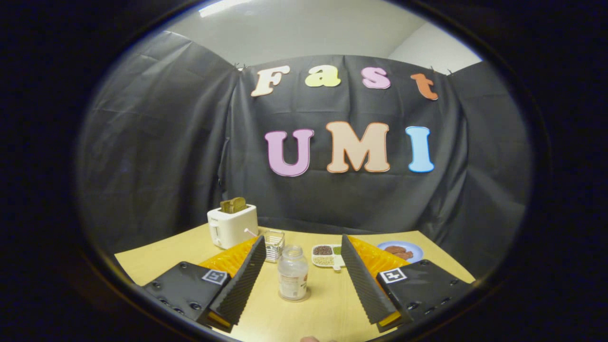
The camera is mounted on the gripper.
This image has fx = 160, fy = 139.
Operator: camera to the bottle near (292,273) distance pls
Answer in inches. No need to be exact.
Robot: Close to 9 inches.
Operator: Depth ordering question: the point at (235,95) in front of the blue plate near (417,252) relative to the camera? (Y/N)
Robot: N
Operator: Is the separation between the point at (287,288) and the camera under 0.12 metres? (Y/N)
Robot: N
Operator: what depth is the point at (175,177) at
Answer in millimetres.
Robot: The camera is 688 millimetres from the point at (175,177).
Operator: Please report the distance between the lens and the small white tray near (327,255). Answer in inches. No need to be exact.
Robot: Somewhere near 19 inches.
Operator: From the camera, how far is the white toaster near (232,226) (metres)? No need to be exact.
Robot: I'd estimate 0.47 metres.
